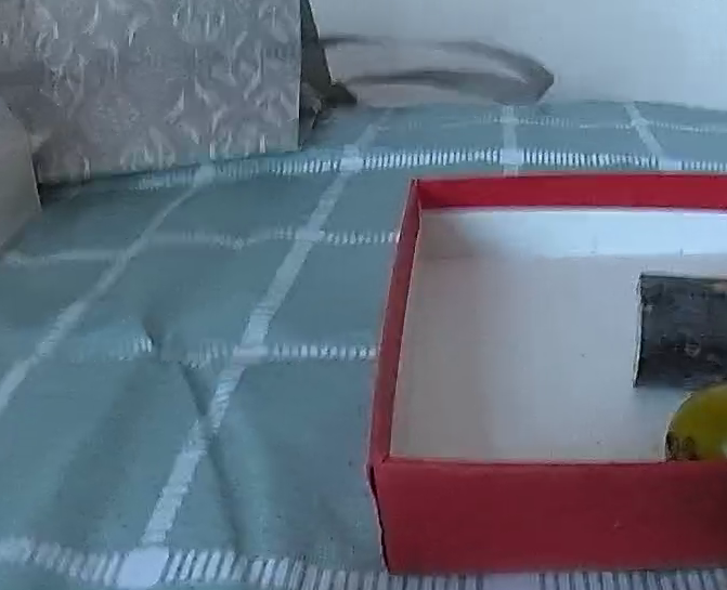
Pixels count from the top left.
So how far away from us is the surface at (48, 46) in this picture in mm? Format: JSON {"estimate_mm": 471}
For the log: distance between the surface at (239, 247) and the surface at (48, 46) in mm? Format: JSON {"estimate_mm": 222}
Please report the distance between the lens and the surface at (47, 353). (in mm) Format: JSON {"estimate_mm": 297}
